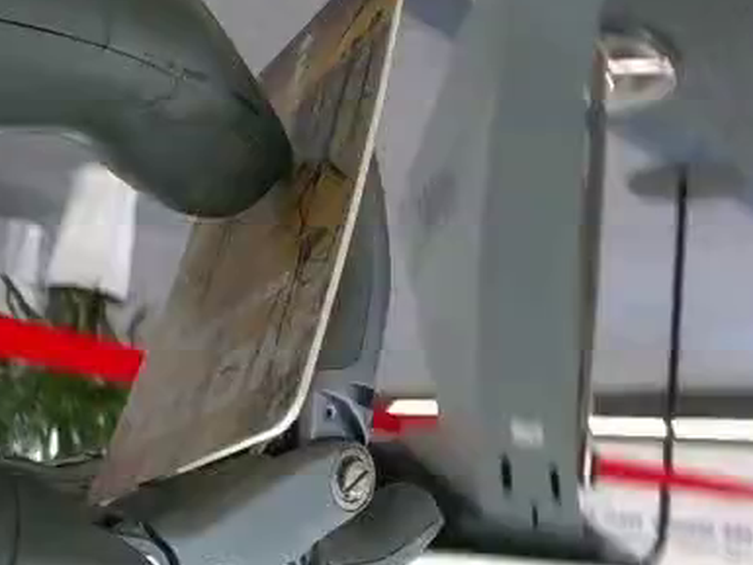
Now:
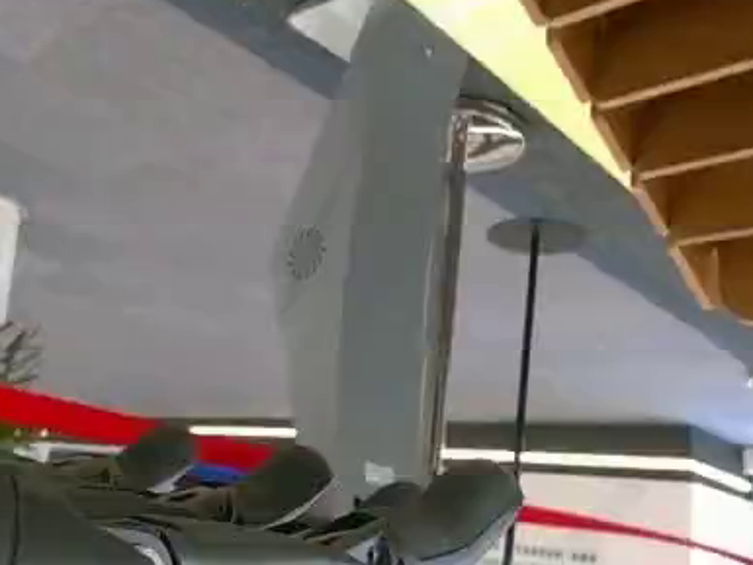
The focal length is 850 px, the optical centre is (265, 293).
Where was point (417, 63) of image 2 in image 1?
out of view
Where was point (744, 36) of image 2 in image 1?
out of view
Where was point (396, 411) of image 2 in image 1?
[543, 365]
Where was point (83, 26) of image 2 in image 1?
out of view
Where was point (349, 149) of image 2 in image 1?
[481, 82]
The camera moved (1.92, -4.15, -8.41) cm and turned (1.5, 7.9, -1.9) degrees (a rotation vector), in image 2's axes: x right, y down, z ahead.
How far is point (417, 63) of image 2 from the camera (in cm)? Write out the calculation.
In image 1: out of view, so can't triangulate
Depth by eye ≈ 149.6 cm
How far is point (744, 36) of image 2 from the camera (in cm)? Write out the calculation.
In image 1: out of view, so can't triangulate
Depth by eye ≈ 19.6 cm
